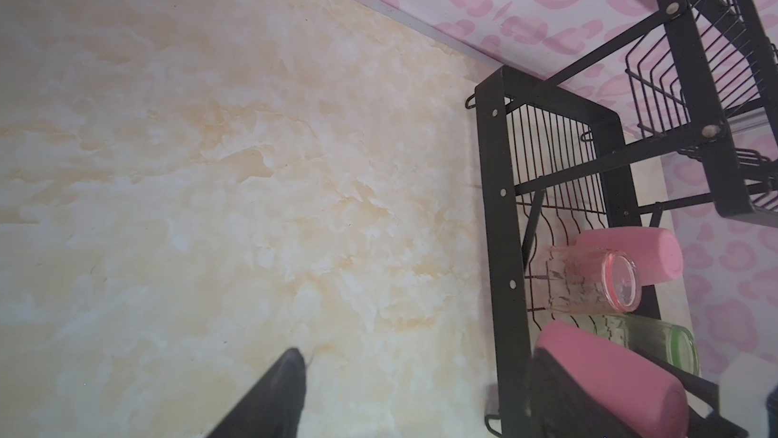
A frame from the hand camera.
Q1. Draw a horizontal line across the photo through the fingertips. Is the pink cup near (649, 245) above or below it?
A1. above

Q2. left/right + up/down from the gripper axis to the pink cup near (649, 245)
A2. 294 millimeters right / 149 millimeters down

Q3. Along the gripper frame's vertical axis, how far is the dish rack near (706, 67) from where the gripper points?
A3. 57 millimeters up

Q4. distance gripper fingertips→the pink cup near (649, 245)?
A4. about 416 millimeters

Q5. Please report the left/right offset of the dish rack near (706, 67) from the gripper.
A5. 210 millimeters right

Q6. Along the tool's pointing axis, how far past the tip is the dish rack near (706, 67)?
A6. about 172 millimeters

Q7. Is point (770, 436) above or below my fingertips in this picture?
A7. below

